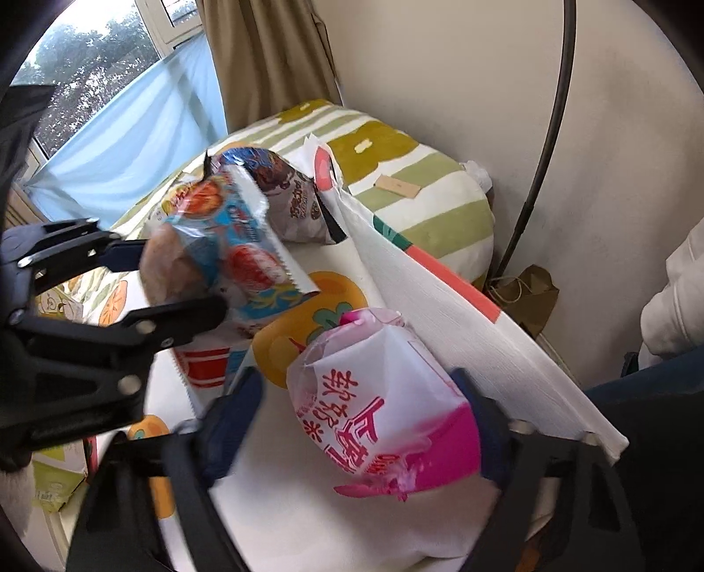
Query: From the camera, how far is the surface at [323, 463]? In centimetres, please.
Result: 12.7
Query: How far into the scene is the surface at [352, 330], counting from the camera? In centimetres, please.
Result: 10.0
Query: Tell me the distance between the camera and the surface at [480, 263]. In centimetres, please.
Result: 44.6
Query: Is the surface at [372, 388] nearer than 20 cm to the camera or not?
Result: Yes.
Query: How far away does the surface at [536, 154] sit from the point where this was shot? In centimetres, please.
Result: 41.1
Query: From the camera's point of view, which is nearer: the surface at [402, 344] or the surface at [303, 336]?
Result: surface at [402, 344]
